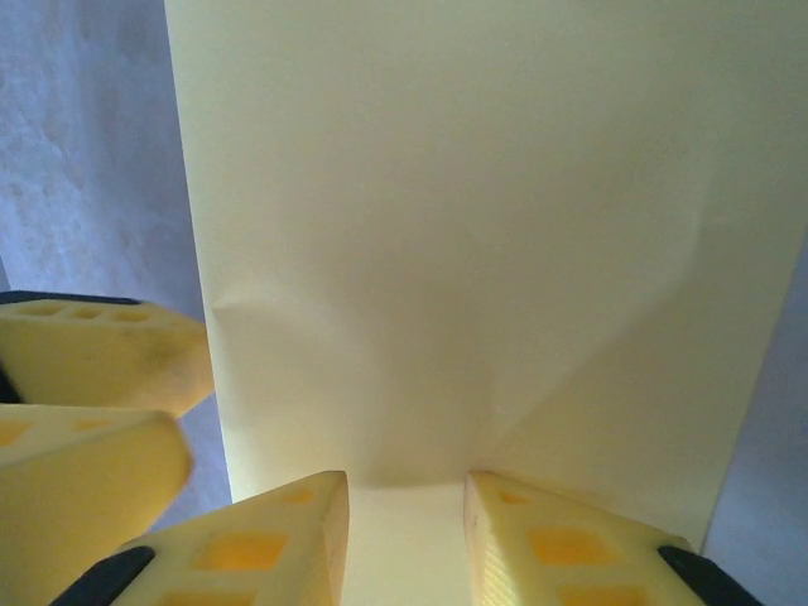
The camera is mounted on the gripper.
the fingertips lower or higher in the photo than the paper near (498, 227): lower
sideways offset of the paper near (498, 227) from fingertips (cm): right by 1.4
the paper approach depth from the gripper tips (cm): 0.7
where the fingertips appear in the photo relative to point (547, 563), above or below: above
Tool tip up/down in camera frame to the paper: up
